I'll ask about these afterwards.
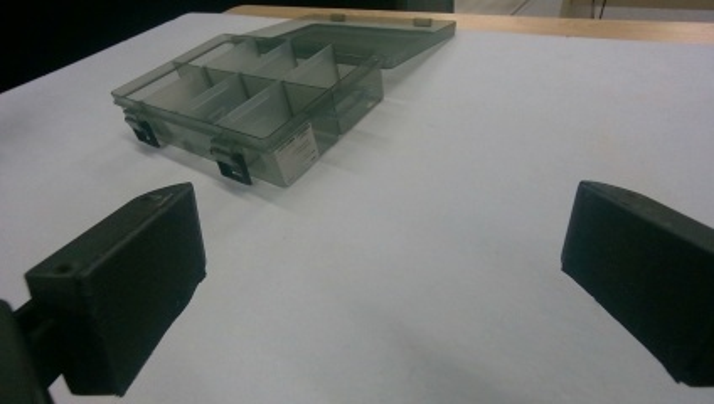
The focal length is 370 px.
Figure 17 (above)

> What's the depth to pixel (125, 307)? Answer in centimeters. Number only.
6.2
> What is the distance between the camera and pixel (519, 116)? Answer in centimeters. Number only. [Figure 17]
25.8
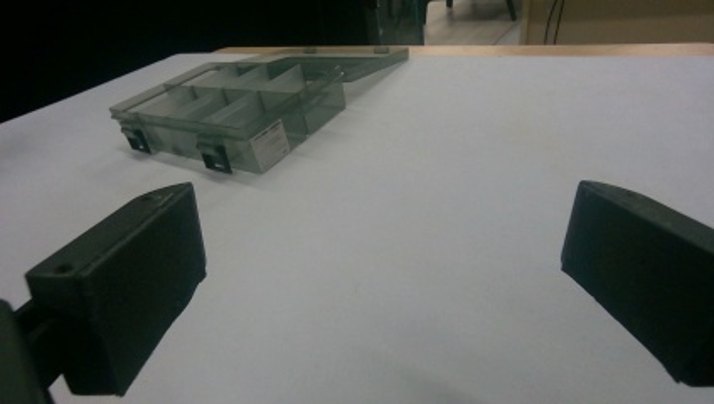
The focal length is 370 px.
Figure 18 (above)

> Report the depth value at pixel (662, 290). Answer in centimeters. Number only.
6.7
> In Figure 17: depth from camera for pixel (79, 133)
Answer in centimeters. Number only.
36.0
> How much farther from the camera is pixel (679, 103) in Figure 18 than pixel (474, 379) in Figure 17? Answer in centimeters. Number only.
11.9
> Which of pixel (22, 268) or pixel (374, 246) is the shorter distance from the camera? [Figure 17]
pixel (374, 246)
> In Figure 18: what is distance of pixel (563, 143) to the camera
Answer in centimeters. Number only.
24.6
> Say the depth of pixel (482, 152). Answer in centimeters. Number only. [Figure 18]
25.7
